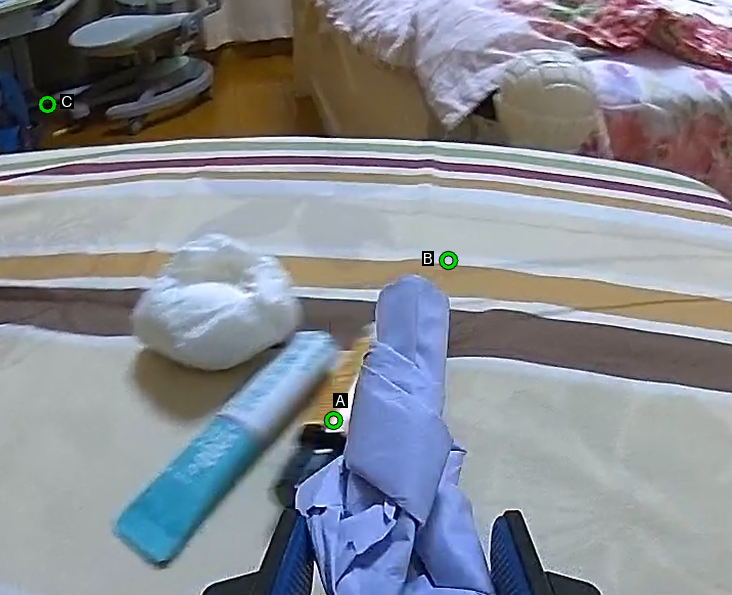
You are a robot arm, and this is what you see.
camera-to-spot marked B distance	27.3 cm
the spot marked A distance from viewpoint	17.6 cm
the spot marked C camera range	233.1 cm
